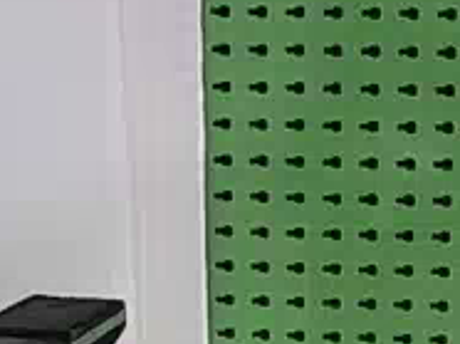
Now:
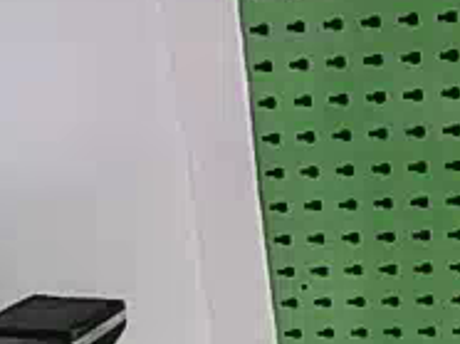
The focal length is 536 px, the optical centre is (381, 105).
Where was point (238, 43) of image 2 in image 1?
[200, 61]
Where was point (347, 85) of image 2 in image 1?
[306, 111]
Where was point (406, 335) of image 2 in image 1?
out of view
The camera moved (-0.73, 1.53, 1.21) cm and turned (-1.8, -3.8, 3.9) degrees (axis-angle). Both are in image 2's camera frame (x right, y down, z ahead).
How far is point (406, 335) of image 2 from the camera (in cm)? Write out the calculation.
Match in image 1: out of view, so can't triangulate
Depth ≈ 70.6 cm
